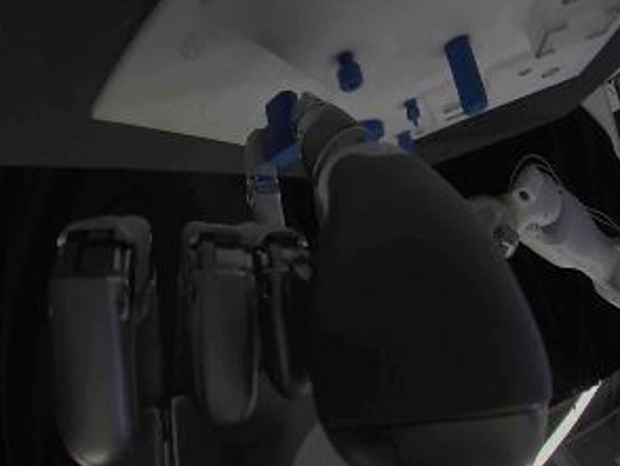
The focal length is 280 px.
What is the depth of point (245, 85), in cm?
16.9
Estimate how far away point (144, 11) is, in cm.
10.1
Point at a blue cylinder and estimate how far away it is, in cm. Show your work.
Location: (471, 91)
Endpoints: (456, 39), (477, 112)
Span in the image = sqrt((477 - 456)^2 + (112 - 39)^2) = 76 px
True span: about 3.7 cm
Distance from the camera = focal length * true span / span in the image = 280 * 3.7 / 76 = 13.6 cm
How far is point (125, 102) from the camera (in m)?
0.141
